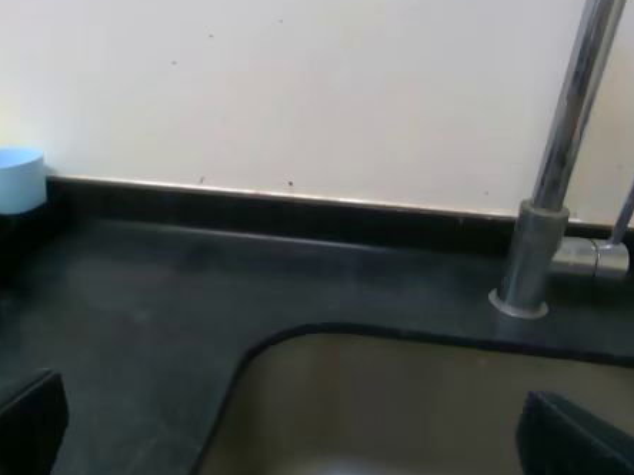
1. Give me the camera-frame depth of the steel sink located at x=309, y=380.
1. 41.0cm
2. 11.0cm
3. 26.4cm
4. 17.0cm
1
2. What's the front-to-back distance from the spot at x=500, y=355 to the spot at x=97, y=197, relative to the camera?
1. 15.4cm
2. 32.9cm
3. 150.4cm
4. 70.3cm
1
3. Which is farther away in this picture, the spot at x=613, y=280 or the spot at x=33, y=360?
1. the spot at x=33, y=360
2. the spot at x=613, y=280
2
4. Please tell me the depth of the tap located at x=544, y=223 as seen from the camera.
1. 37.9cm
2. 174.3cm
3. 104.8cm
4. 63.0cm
1
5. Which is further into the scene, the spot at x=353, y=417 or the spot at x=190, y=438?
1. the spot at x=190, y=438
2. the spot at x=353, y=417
2
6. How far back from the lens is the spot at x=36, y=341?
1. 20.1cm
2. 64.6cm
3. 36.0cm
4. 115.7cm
3
